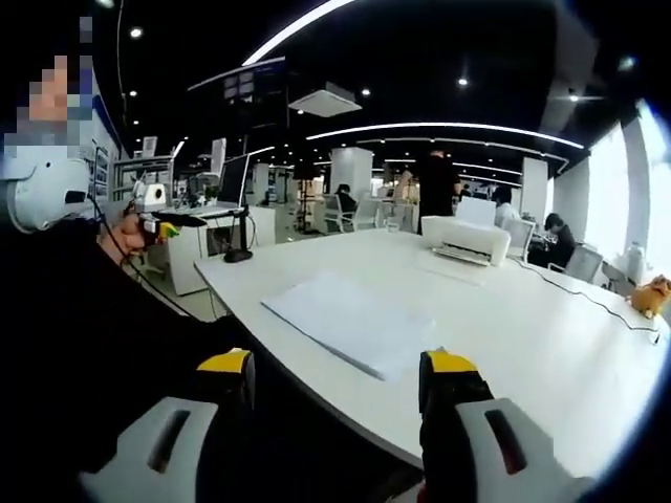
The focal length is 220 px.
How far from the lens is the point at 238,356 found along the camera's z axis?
0.307ft

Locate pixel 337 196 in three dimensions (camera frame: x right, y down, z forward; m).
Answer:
(0.015, -1.052, 3.897)

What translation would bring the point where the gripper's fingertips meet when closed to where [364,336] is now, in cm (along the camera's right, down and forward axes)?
(3.5, 7.9, 21.5)

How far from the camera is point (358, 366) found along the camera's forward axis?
27.7cm

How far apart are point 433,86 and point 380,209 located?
7.450 feet

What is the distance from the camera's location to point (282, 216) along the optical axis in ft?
17.623

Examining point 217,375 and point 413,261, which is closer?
point 217,375

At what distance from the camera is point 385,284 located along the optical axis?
1.838 feet

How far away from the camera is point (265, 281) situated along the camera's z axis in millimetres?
532

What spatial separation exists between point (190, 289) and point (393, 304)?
2.124 m

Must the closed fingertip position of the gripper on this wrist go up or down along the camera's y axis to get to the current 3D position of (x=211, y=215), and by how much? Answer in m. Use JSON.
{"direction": "up", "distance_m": 0.214}

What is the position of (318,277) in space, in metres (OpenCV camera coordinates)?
(-0.048, 0.060, 0.585)

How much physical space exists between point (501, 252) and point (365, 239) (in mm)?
649

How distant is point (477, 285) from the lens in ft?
1.871

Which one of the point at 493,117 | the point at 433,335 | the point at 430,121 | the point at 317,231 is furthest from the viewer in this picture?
the point at 317,231

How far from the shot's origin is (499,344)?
0.979ft

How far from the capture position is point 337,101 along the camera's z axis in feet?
9.442

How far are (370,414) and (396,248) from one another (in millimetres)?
804

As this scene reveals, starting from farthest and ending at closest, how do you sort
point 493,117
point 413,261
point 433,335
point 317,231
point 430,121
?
point 317,231
point 430,121
point 493,117
point 413,261
point 433,335

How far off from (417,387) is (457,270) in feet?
1.869

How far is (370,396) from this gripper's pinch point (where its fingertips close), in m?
0.152

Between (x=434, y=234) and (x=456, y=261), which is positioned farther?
(x=434, y=234)

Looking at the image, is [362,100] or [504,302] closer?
[504,302]

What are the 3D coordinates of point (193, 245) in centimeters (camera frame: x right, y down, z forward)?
(-135.4, -8.6, 178.4)

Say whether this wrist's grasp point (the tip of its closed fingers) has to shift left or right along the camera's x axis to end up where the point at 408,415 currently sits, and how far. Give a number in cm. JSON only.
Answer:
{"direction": "right", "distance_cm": 7.0}

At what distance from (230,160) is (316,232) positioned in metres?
3.910

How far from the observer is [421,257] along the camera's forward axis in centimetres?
83.9
